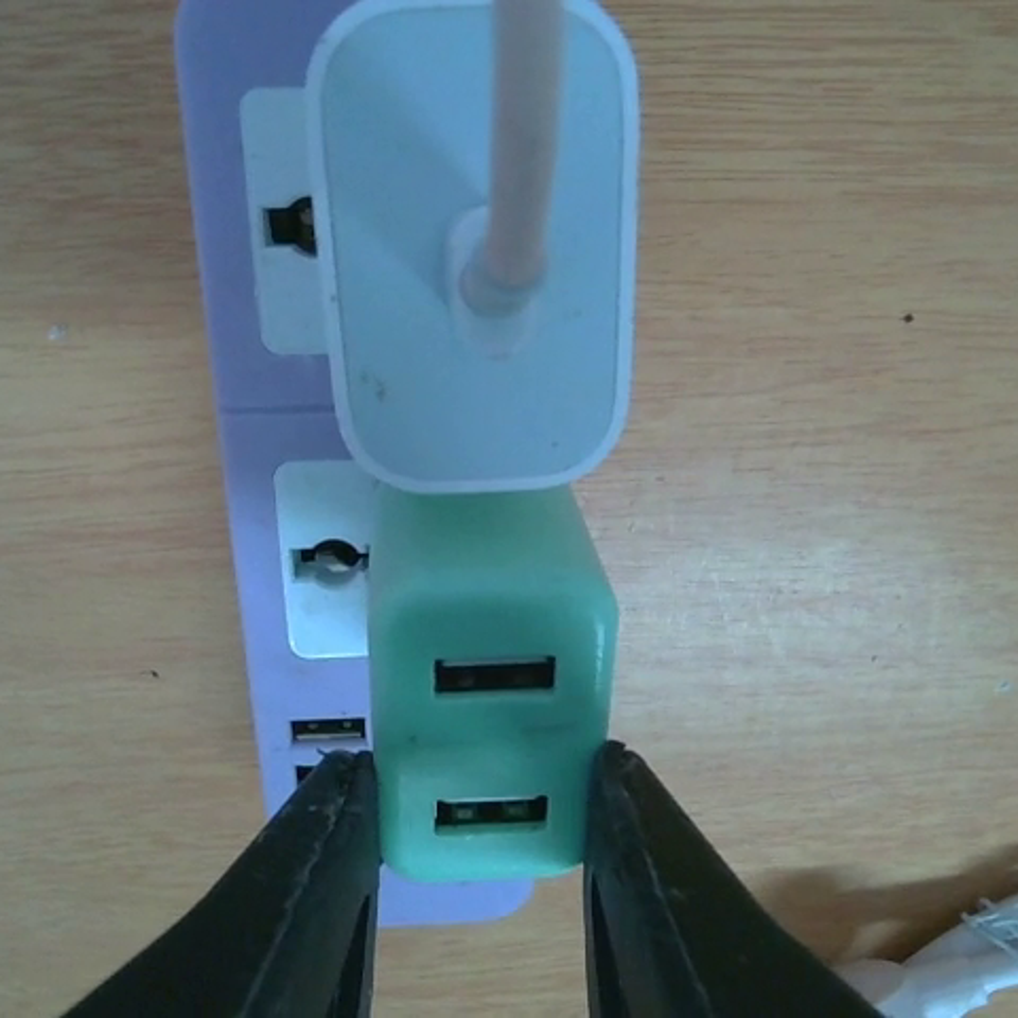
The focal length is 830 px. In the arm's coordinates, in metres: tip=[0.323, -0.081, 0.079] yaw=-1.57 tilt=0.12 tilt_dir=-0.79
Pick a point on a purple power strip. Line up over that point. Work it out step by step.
Purple power strip: at (240, 47)
Going straight down, the gripper lands at: (482, 796)
Gap right in the image ≈ -0.027 m
Gap up in the image ≈ 0.081 m
Image right, in the arm's axes = (cos(yaw), sin(yaw)) = (cos(-1.57), sin(-1.57)) = (0.001, -1.000)
Image up, in the arm's axes = (-sin(yaw), cos(yaw)) = (1.000, 0.001)
Move = gap right * image right + gap up * image up = -0.027 * (0.001, -1.000) + 0.081 * (1.000, 0.001) = (0.081, 0.027) m
Goal = tip + move = (0.323, -0.081) + (0.081, 0.027) = (0.404, -0.054) m
Distance to move = sqrt(0.081^2 + 0.027^2) = 0.085 m
Lined up before the move (within 0.02 m)? 0.085 >= 0.02, so no
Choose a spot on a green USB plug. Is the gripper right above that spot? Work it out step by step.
Green USB plug: at (495, 616)
Going straight down, the gripper lands at: (482, 796)
Gap right in the image ≈ 0.001 m
Gap up in the image ≈ 0.026 m
Image right, in the arm's axes = (cos(yaw), sin(yaw)) = (cos(-1.57), sin(-1.57)) = (0.001, -1.000)
Image up, in the arm's axes = (-sin(yaw), cos(yaw)) = (1.000, 0.001)
Move = gap right * image right + gap up * image up = 0.001 * (0.001, -1.000) + 0.026 * (1.000, 0.001) = (0.026, -0.001) m
Goal = tip + move = (0.323, -0.081) + (0.026, -0.001) = (0.349, -0.082) m
Distance to move = sqrt(0.026^2 + (-0.001)^2) = 0.026 m
Lined up (within 0.02 m)? 0.026 >= 0.02, so no
